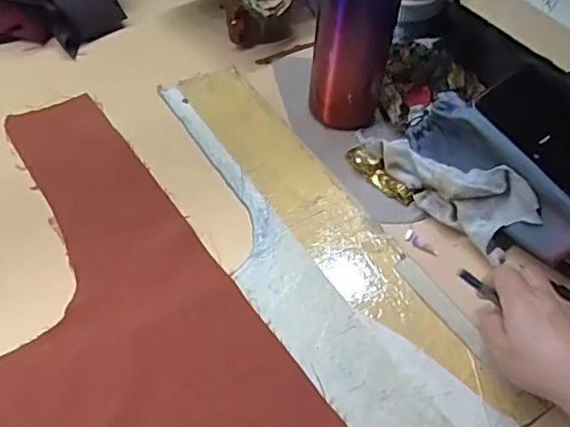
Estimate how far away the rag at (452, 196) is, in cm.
49.7
